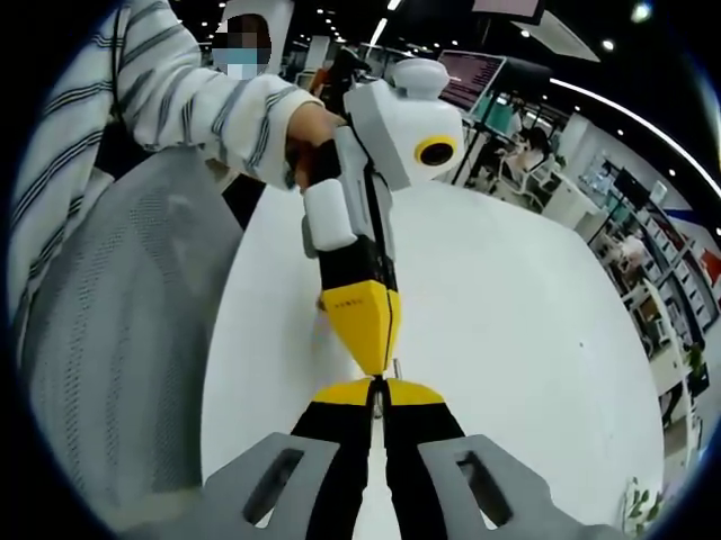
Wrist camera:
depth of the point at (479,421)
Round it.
20cm or so.

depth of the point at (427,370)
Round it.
23cm or so.

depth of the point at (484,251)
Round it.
41cm or so.

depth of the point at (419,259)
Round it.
35cm or so.

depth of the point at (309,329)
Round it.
23cm or so.

